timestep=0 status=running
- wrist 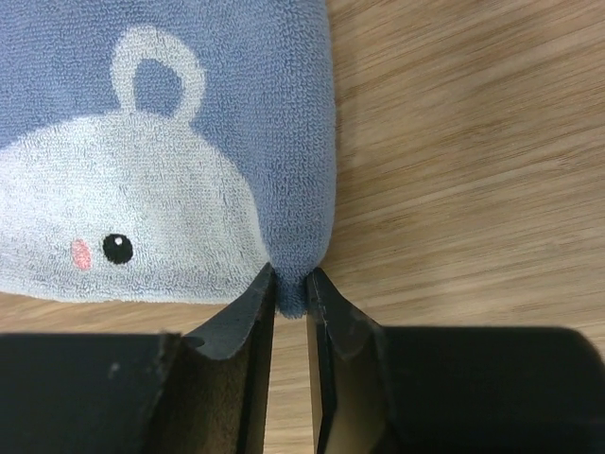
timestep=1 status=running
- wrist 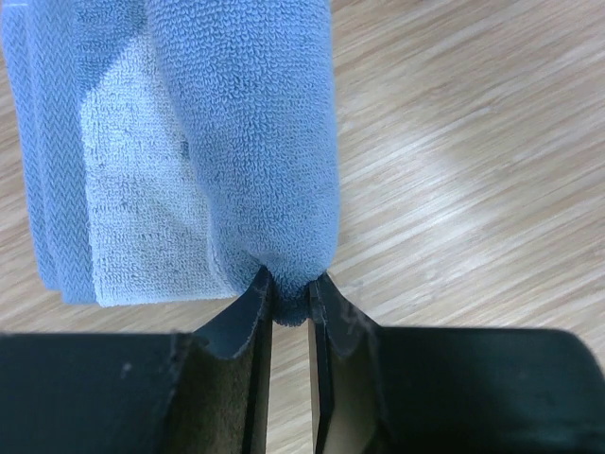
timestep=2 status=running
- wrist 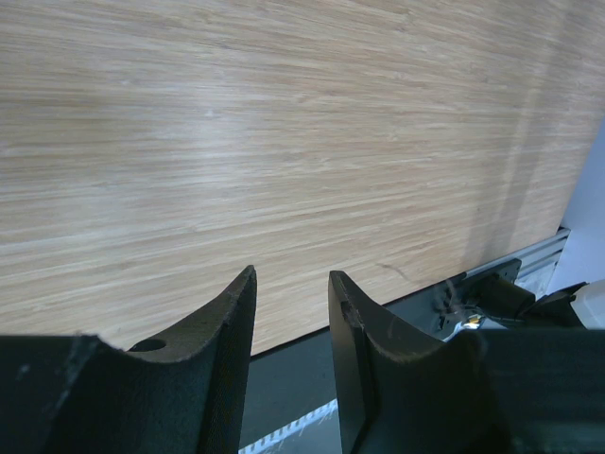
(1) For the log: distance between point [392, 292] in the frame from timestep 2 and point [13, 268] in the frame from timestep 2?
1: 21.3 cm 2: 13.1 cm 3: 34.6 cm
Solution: 3
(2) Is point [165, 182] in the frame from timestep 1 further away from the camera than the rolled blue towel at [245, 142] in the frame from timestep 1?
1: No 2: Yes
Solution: 2
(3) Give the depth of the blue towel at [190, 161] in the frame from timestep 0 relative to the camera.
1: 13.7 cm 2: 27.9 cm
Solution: 1
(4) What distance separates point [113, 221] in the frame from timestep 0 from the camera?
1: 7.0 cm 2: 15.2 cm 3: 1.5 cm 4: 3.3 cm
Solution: 2
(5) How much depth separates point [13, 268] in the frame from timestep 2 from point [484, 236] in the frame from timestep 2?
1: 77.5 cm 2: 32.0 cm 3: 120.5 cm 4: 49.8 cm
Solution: 2
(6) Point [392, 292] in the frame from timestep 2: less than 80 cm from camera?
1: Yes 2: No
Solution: 1
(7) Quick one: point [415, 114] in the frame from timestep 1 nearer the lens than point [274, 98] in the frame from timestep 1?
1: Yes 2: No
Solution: 2
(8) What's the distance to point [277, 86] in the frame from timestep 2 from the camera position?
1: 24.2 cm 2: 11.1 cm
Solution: 1
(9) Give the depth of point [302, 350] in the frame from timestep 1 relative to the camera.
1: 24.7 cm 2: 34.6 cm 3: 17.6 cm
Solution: 3
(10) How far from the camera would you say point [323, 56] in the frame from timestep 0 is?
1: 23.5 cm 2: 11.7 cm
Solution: 2
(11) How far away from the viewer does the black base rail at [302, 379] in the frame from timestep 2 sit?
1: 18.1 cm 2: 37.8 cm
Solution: 2
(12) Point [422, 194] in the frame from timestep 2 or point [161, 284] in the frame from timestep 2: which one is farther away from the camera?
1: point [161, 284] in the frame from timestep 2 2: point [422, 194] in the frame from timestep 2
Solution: 2
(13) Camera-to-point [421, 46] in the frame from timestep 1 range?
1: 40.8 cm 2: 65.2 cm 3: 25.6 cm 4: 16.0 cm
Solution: 4
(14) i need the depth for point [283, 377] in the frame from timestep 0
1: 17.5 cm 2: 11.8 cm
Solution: 1
